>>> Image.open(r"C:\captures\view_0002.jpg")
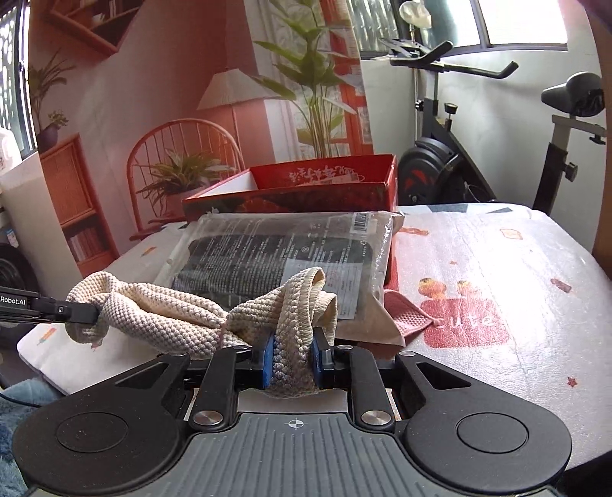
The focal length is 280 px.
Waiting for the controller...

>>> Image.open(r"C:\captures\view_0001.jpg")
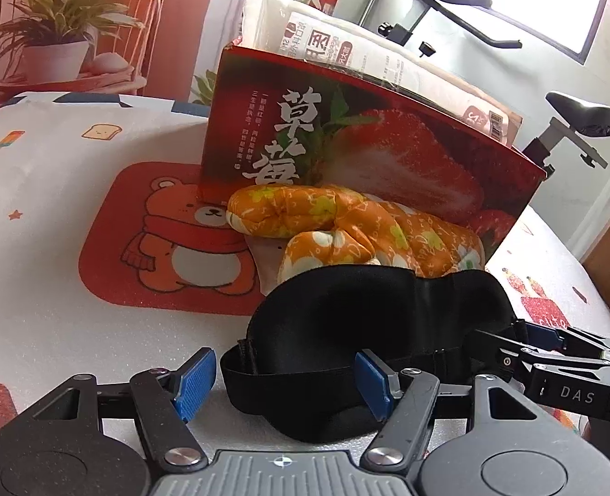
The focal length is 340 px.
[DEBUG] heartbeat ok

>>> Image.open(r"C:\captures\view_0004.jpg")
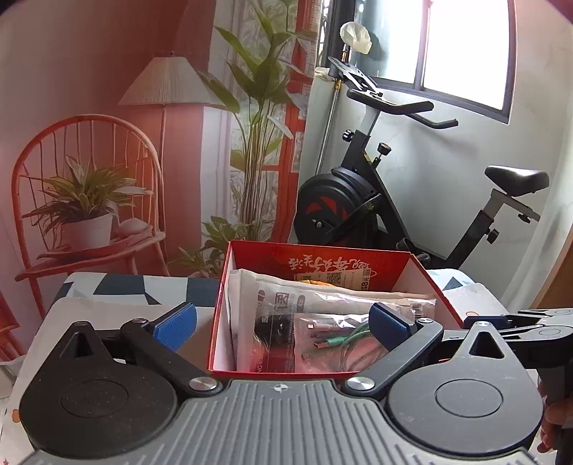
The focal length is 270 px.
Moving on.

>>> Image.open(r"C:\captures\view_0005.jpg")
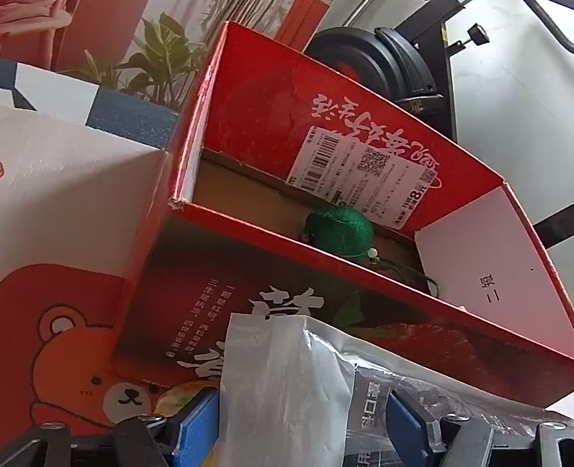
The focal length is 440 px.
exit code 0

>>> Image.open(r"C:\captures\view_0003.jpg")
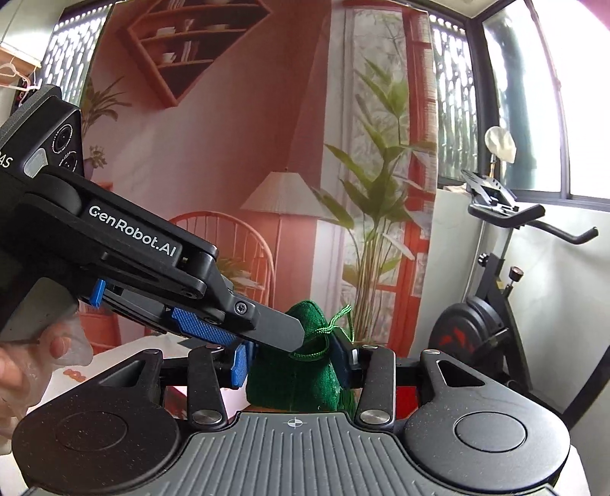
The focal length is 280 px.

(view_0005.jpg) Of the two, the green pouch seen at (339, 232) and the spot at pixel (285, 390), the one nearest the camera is the spot at pixel (285, 390).
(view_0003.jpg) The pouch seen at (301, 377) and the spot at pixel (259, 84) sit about 850 millimetres from each other.
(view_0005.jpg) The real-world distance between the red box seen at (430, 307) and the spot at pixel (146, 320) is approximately 125 millimetres.
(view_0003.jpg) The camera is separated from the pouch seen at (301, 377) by 152 millimetres.
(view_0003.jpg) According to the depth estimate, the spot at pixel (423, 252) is 867 millimetres from the camera.
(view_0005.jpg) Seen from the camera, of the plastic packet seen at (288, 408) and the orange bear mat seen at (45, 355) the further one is the orange bear mat.
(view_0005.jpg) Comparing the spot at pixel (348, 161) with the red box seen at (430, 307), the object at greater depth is the spot at pixel (348, 161).
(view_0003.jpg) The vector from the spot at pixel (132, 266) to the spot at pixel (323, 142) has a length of 797 millimetres.
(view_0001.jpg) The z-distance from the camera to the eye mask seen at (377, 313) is 179 millimetres.
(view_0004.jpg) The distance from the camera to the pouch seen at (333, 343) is 270 millimetres.
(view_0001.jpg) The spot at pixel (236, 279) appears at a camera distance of 221 millimetres.
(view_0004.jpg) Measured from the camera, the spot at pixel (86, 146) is 459 millimetres away.
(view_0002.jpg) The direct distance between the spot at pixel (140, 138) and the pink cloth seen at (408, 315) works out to 945 millimetres.
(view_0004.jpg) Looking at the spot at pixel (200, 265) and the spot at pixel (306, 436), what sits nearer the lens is the spot at pixel (306, 436).
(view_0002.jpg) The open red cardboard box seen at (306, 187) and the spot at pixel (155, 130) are 754 millimetres apart.
